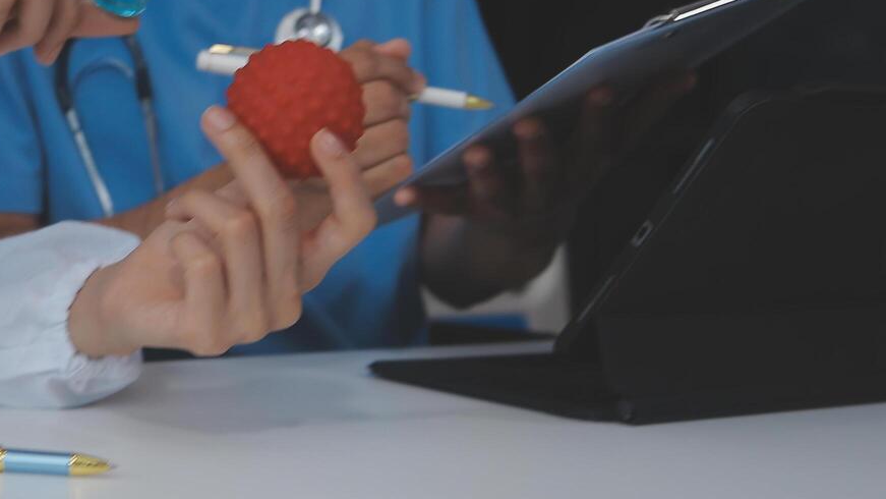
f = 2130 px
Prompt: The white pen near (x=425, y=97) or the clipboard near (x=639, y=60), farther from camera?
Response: The white pen, it's more distant.

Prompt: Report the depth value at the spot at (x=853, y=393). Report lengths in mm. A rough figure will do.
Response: Maybe 1009mm.

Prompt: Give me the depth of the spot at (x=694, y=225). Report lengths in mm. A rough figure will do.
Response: Approximately 915mm.

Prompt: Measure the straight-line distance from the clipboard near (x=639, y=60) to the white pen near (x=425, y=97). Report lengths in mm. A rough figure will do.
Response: Close to 165mm.

